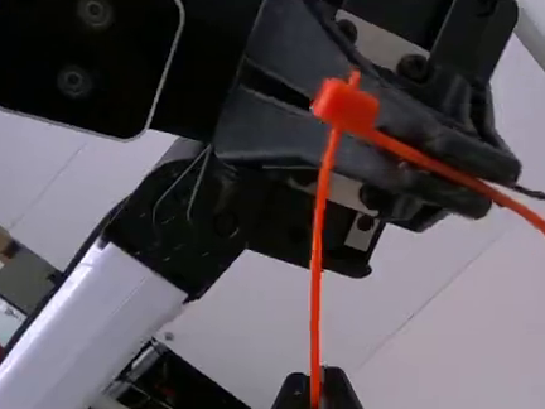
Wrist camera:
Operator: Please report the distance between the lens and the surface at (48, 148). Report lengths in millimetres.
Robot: about 772 millimetres
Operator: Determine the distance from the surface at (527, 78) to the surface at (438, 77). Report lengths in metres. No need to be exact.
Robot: about 0.76 metres
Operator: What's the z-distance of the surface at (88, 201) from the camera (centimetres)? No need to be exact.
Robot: about 80 centimetres
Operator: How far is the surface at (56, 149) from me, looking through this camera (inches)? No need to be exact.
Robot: about 30 inches
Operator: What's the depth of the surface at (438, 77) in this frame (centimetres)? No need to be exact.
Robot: about 13 centimetres
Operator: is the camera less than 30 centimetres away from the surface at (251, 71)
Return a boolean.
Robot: true
